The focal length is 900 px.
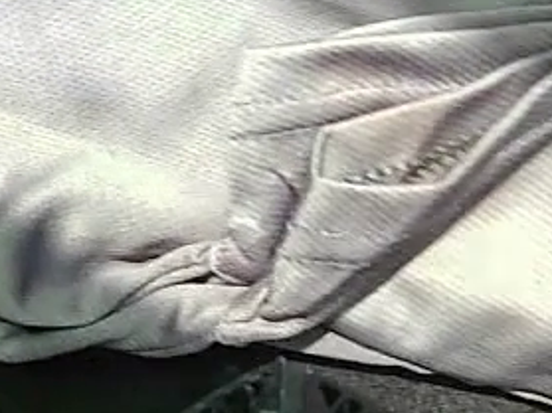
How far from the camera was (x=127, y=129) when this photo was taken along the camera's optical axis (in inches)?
8.21

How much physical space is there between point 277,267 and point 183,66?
5.0 centimetres

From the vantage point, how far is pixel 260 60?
0.663 feet

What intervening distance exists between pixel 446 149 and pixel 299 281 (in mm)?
43

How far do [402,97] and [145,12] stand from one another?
0.198 feet

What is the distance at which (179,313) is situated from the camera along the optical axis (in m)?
0.209

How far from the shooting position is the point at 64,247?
210 millimetres

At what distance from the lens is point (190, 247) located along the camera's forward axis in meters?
0.209

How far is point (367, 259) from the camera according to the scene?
194mm

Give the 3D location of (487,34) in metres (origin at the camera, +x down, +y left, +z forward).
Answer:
(-0.037, -0.045, 0.192)

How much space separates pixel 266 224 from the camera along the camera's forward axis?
0.661ft

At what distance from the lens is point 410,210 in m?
0.194

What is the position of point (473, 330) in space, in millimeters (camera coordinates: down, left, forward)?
(28, -45, 201)

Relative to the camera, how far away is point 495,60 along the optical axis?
19.4cm

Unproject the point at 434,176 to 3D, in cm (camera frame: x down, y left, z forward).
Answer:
(-0.7, -3.5, 19.5)

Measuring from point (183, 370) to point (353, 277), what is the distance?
0.058 meters

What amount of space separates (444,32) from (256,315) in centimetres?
7.5

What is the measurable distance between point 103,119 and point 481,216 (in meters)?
0.089
